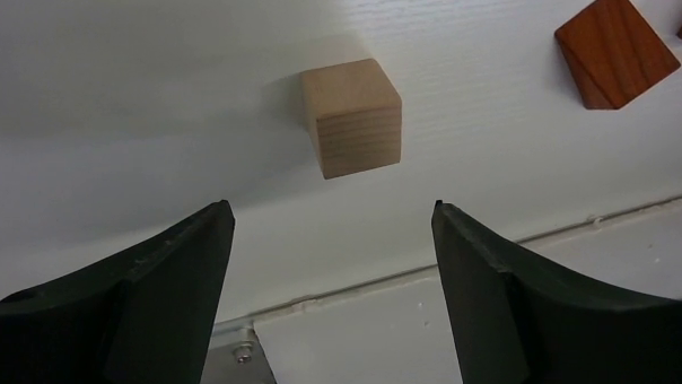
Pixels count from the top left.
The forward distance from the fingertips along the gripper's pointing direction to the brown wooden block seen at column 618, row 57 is 6.3 centimetres.
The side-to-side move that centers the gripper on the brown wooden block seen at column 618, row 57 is 11.7 centimetres right.
